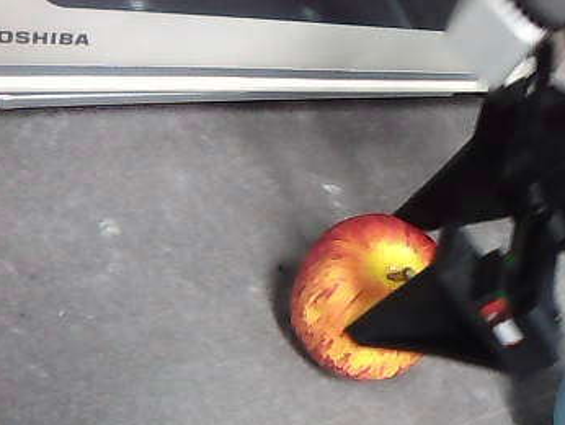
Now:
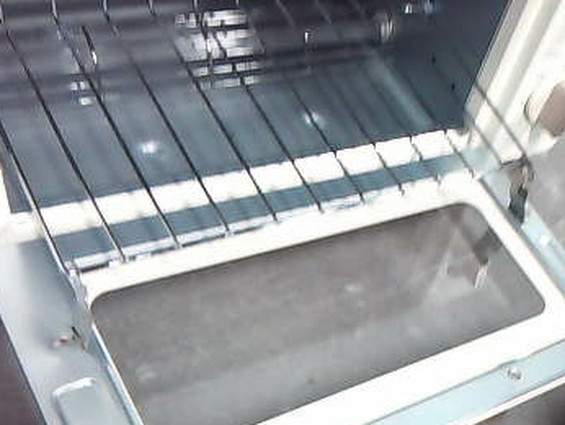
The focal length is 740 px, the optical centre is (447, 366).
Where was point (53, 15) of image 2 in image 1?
out of view
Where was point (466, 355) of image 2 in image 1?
hidden
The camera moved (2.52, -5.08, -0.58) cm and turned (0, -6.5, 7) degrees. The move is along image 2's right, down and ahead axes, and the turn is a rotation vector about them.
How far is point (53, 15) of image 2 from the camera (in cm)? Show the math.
In image 1: out of view, so can't triangulate
Estimated depth ≈ 40.5 cm
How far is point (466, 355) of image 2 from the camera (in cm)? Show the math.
In image 1: hidden, so can't triangulate
Estimated depth ≈ 38.2 cm
